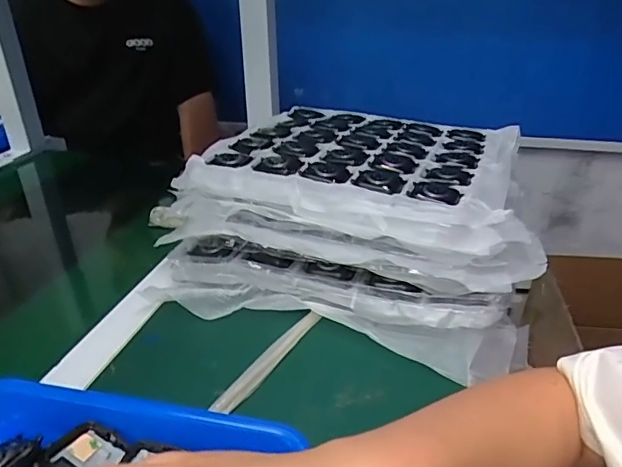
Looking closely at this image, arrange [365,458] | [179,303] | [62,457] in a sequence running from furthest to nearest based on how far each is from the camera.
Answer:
[179,303] > [62,457] > [365,458]

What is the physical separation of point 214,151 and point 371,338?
0.275 meters

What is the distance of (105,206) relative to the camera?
1.270 meters

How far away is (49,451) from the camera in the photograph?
0.322 m

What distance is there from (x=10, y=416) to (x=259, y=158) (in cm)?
30.4

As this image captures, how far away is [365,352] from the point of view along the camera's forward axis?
0.420 metres

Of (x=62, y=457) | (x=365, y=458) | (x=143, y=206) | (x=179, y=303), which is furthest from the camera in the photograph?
(x=143, y=206)

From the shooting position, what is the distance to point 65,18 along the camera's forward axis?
1.079 metres

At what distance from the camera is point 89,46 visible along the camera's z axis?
110.3 centimetres

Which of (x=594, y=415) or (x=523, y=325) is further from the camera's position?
(x=523, y=325)

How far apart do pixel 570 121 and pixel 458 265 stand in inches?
19.99

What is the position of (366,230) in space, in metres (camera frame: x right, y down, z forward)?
(0.050, -0.003, 0.448)

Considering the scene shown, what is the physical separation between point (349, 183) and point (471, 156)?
14.3 centimetres

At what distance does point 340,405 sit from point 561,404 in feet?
0.528

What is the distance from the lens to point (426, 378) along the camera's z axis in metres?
0.400

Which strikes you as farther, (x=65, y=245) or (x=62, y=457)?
(x=65, y=245)

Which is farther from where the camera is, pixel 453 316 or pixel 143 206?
pixel 143 206

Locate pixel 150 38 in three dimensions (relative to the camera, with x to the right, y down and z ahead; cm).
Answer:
(-33.3, -40.6, 108.4)

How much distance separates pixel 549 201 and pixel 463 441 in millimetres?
966

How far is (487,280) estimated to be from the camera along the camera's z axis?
16.64 inches

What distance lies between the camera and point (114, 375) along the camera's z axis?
16.58 inches

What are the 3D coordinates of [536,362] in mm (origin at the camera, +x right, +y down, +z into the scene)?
(436, 250, 953)

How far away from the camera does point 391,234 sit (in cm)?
44.0
